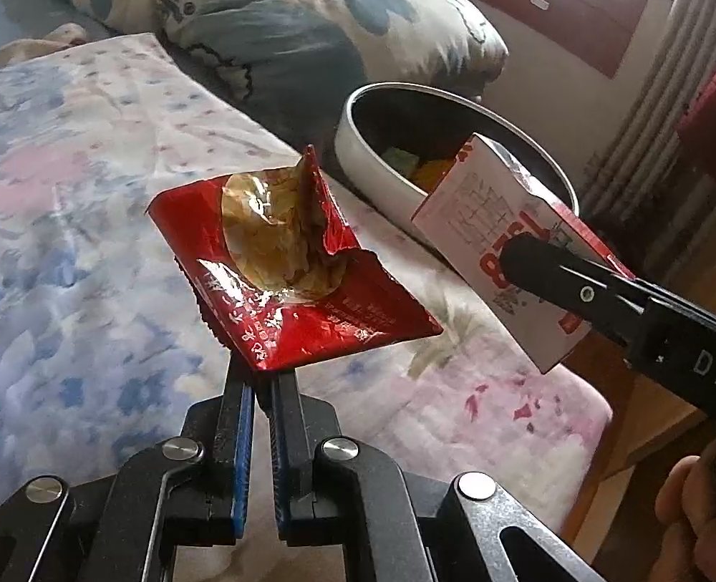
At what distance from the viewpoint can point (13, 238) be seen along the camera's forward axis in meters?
0.17

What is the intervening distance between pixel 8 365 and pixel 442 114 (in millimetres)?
397

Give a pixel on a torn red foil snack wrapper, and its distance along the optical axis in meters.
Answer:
(288, 263), 0.122 meters

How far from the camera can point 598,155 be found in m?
1.34

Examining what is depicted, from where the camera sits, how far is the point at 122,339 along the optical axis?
0.533ft

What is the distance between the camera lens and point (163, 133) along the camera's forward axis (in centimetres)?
25.5

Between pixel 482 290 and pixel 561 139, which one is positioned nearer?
pixel 482 290

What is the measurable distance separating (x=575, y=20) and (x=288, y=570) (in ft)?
5.70

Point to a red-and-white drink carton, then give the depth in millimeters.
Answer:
(492,241), 161 millimeters

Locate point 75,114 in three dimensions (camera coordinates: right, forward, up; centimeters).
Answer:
(-19.2, 24.3, 12.3)

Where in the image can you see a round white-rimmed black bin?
(366,127)

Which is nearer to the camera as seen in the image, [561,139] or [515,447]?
[515,447]

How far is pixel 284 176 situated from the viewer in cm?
12.7

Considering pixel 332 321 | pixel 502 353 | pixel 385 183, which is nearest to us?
pixel 332 321

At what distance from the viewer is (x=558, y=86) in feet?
4.66

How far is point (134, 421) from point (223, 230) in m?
0.09

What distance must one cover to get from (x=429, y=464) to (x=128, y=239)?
174 mm

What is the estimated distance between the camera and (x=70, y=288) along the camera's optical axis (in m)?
0.17

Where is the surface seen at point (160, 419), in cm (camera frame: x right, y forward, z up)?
(-7.0, 14.7, -4.9)

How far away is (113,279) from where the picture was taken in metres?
0.18
